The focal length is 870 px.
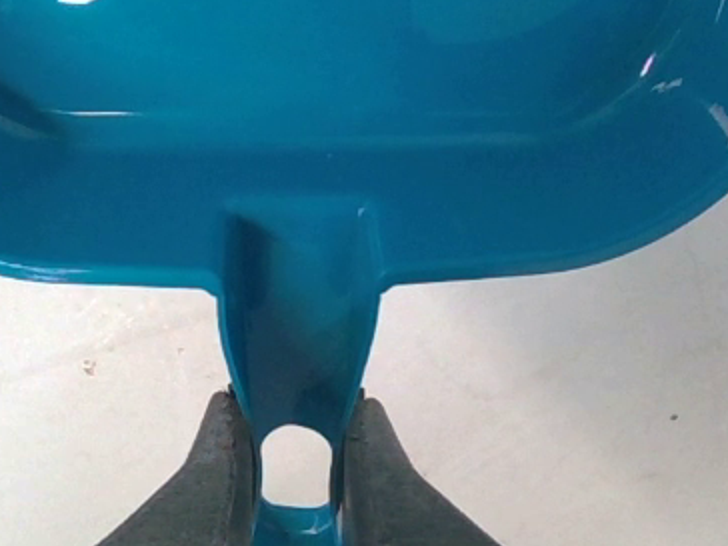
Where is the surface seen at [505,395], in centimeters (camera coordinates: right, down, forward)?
(3.9, 3.4, 24.1)

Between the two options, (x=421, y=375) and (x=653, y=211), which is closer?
(x=653, y=211)

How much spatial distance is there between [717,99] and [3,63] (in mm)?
92

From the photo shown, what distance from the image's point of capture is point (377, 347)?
0.774 ft

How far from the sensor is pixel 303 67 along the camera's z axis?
0.118 meters

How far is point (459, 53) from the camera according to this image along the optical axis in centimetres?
11.9

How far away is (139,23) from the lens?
113mm

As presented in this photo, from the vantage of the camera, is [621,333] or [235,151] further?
[621,333]

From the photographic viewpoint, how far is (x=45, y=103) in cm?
11.6

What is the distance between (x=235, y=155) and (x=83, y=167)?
0.068 feet

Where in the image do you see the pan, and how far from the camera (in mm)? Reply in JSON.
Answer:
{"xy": [299, 35], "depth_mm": 116}

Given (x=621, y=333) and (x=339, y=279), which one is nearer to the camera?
(x=339, y=279)

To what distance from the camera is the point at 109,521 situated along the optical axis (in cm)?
24.9

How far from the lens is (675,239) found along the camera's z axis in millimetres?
230

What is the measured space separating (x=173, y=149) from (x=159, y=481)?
152mm

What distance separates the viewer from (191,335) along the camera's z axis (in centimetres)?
23.3

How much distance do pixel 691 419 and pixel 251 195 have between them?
0.577 feet

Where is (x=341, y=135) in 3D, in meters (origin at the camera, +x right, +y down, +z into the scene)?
(-0.003, -0.019, 0.123)
